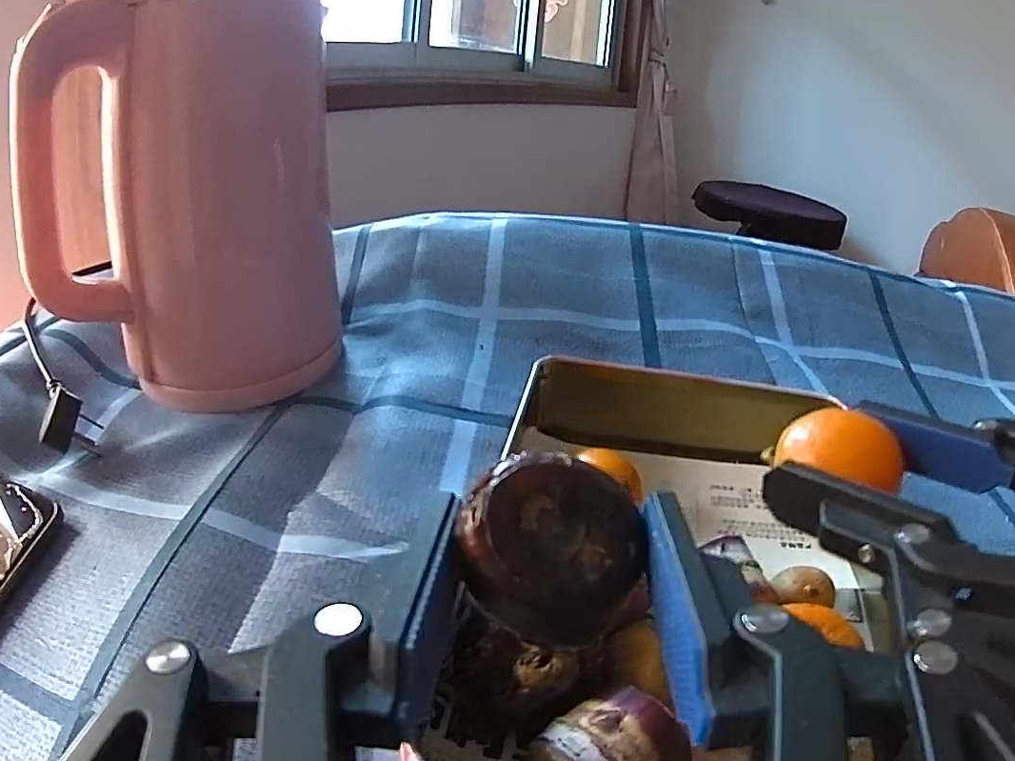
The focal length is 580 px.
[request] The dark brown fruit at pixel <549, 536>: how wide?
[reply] 0.036m
